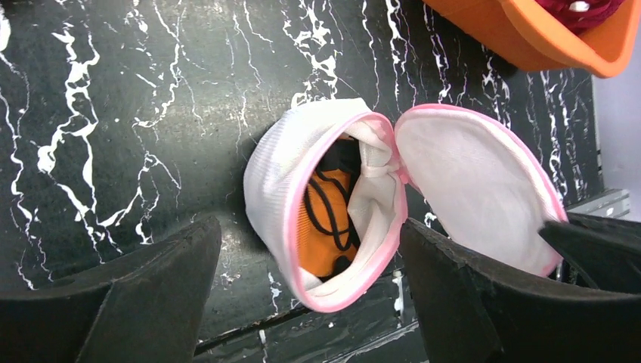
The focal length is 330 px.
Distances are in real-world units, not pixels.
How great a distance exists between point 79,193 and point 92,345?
0.793 ft

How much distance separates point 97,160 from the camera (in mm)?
261

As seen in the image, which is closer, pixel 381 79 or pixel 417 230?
pixel 417 230

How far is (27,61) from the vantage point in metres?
0.24

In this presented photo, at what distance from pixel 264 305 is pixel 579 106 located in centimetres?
58.1

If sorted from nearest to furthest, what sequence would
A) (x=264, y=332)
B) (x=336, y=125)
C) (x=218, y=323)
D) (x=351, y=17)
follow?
(x=336, y=125) < (x=218, y=323) < (x=264, y=332) < (x=351, y=17)

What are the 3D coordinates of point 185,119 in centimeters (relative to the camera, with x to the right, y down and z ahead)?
(-11.4, -5.8, 28.8)

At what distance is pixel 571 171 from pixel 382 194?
42.5cm

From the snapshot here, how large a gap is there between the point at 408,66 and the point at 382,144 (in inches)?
6.13

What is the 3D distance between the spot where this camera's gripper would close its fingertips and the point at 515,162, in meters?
0.13

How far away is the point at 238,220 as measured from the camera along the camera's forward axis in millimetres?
309

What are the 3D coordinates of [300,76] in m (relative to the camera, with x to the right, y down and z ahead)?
(-0.014, -0.110, 0.330)

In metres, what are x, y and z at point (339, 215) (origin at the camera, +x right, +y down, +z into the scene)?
(0.025, 0.030, 0.322)

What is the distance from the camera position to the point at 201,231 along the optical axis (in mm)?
123

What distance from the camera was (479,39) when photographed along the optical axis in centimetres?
40.9

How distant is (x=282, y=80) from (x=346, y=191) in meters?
0.13

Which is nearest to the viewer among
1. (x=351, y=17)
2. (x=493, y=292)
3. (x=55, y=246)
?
(x=493, y=292)

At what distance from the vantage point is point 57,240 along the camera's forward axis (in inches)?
9.94

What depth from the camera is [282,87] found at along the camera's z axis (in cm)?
32.3

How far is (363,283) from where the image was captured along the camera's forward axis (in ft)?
0.84

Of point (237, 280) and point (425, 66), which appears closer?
point (237, 280)

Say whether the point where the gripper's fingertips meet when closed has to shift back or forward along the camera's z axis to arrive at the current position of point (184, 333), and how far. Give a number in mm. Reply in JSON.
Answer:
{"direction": "back", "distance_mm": 40}

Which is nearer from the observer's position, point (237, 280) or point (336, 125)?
point (336, 125)

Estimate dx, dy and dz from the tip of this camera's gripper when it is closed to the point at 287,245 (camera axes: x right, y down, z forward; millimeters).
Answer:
(-14, 19, 46)

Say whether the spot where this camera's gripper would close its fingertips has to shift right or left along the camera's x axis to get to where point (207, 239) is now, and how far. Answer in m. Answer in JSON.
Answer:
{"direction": "left", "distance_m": 0.041}

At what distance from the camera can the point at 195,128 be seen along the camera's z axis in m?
0.29

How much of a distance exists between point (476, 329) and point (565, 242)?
0.427ft
